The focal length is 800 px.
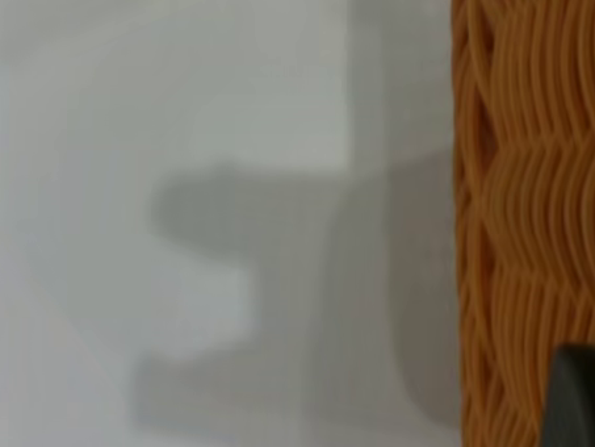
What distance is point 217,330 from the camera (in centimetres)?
30.4

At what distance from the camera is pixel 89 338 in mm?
304

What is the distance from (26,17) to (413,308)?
0.587 feet

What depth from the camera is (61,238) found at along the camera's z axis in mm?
303

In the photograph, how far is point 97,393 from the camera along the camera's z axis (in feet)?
0.998

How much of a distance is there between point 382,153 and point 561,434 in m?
0.196

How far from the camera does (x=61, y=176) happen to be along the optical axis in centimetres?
30.3

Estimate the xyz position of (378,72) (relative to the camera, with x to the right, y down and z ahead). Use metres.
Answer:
(0.031, -0.057, 0.302)

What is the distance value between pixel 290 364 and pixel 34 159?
0.400 ft

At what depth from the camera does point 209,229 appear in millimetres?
303

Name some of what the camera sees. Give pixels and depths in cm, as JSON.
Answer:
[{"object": "table", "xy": [162, 95], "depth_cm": 30.2}]

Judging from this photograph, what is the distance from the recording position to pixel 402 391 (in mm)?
305

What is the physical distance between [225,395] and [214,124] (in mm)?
102

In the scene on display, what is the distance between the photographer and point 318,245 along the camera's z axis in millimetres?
304

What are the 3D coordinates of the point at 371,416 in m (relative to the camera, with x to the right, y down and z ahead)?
(0.028, 0.073, 0.305)
